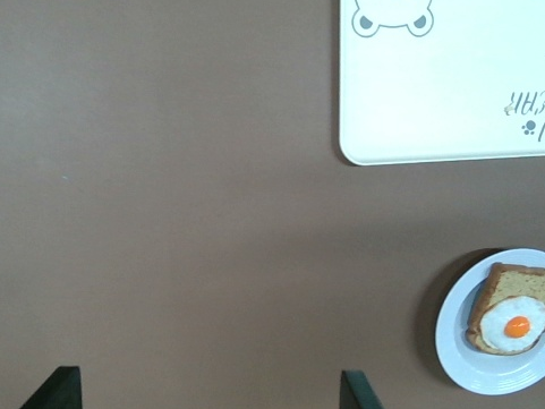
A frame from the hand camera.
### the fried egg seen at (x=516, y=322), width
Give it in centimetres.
8.8cm

